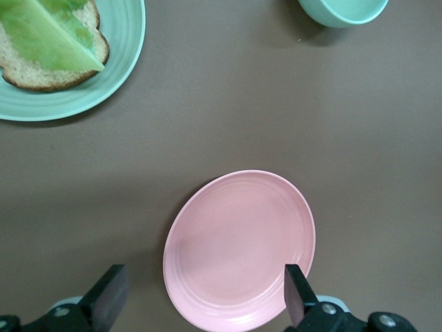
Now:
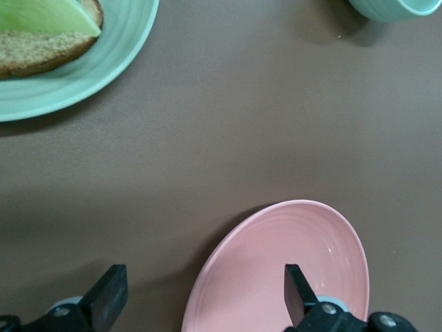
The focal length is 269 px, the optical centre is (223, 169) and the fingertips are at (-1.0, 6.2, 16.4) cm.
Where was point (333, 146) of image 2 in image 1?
[293, 129]
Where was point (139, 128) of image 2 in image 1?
[136, 119]
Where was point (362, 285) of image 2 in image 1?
[310, 238]
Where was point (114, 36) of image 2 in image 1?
[117, 58]
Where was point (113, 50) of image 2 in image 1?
[117, 69]
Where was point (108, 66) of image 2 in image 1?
[114, 80]
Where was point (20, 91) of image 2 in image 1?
[61, 99]
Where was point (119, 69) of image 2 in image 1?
[120, 82]
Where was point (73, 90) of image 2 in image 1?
[92, 97]
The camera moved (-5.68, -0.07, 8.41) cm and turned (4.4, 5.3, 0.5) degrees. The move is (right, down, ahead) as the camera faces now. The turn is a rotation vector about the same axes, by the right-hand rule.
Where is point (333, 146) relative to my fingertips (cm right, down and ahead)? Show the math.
Match in image 1: (293, 129)
Lens distortion: small
With the camera's turn undone = (293, 129) rotated by (-4.4, -5.3, -0.5) degrees = (266, 150)
Shift in x = 266 - 333 = -67 px
Pixels from centre = 266 - 223 = 43 px
Depth = (focal length · move right - pixels from centre · move ahead) / shift = (269 · (-5.68) - 43 · 8.41) / (-67) = (-1527.92 - 361.63) / (-67) = -1889.55 / (-67) = 28.2 cm
Right of the camera ≈ 11.7 cm
Down from the camera ≈ -2.4 cm
From the fingertips = (right, down, depth) - fingertips = (11.7, -2.4, 28.2) - (-1.0, 6.2, 16.4) = (12.7, -8.6, 11.8) cm
Between the fingers? no
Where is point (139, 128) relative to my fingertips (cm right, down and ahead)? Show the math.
Match in image 1: (136, 119)
Lens distortion: small
With the camera's turn undone = (136, 119) rotated by (-4.4, -5.3, -0.5) degrees = (108, 140)
Shift in x = 108 - 139 = -31 px
Pixels from centre = 108 - 223 = -115 px
Depth = (focal length · move right - pixels from centre · move ahead) / shift = (269 · (-5.68) - (-115) · 8.41) / (-31) = (-1527.92 - (-967.15)) / (-31) = -560.77 / (-31) = 18.1 cm
Right of the camera = (x - centre x) · depth / focal length = (139 - 223) · 18.1 / 269 = -5.7 cm
Down from the camera = (y - centre y) · depth / focal length = (128 - 169) · 18.1 / 269 = -2.8 cm
From the fingertips = (right, down, depth) - fingertips = (-5.7, -2.8, 18.1) - (-1.0, 6.2, 16.4) = (-4.7, -9.0, 1.7) cm
Between the fingers? no
